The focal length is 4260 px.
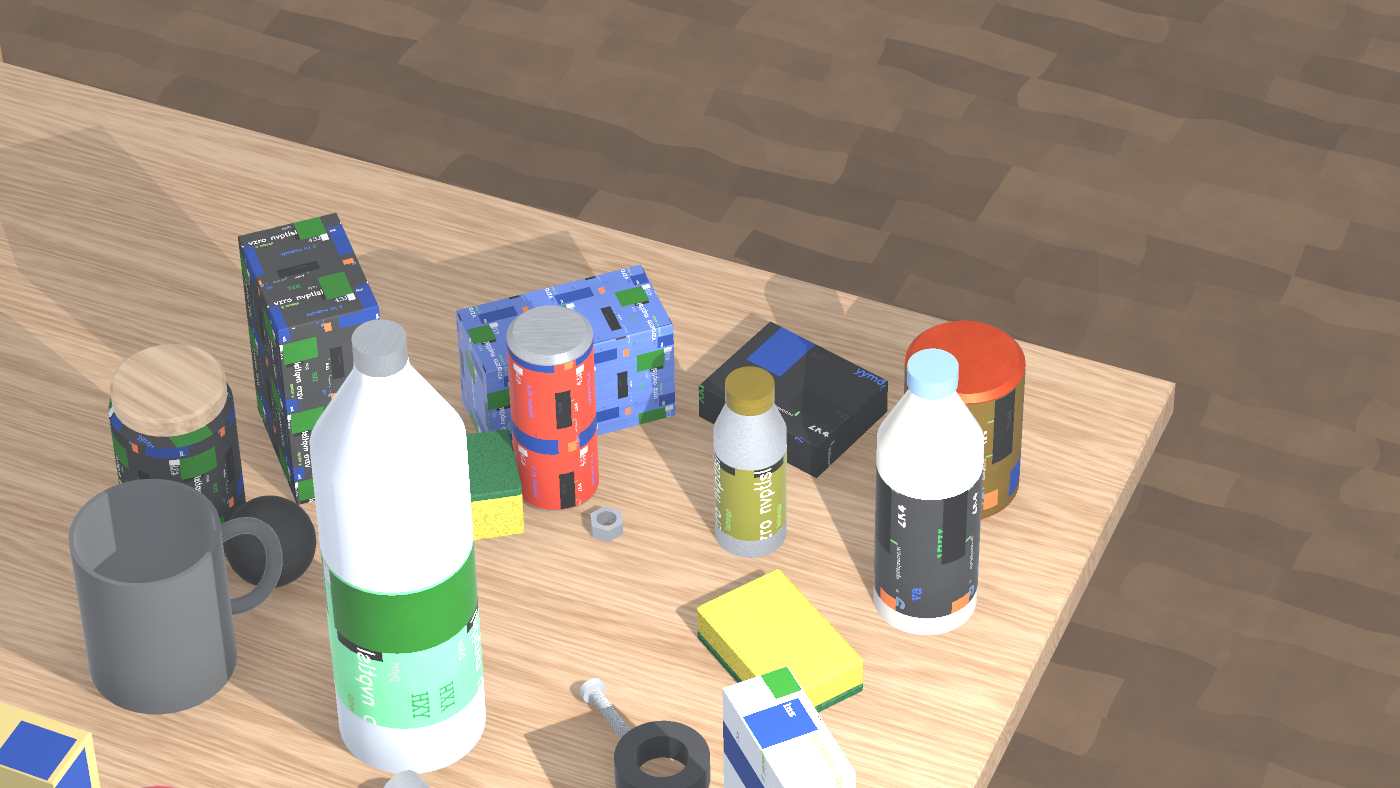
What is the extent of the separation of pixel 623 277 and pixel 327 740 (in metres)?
0.374

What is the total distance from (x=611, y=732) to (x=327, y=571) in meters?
0.217

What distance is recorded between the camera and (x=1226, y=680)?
12.388 feet

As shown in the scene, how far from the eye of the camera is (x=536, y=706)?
2.554 meters

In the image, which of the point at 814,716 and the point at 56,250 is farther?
the point at 56,250

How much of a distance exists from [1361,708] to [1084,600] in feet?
0.888

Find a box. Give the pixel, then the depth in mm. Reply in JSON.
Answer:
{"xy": [806, 395], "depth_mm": 2705}

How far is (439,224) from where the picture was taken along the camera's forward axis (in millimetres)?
2873

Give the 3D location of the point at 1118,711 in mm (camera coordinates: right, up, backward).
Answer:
(369, -280, -3751)

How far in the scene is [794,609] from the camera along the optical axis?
2.571m

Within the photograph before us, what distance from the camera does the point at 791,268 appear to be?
13.712 ft

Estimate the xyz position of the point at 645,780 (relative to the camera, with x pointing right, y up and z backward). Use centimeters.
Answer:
(-3.2, -22.6, -248.5)

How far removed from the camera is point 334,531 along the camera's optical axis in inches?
94.24

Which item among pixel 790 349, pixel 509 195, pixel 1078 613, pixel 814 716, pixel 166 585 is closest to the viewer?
pixel 814 716

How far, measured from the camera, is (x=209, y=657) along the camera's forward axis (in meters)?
2.541

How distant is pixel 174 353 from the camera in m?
2.593

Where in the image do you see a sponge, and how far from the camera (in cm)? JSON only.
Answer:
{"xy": [778, 638], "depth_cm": 255.4}

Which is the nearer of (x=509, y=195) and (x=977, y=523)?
(x=977, y=523)

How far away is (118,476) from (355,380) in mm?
322
